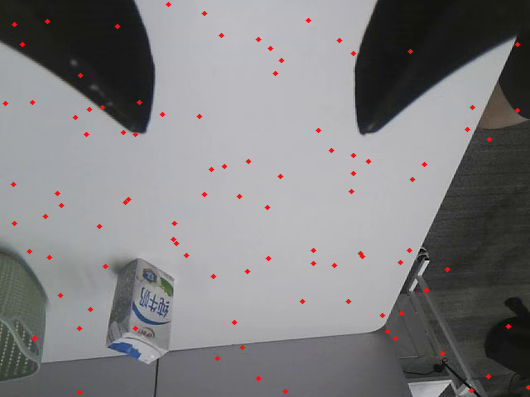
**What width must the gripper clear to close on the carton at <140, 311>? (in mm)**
About 67 millimetres

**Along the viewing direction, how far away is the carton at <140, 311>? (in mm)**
About 444 millimetres

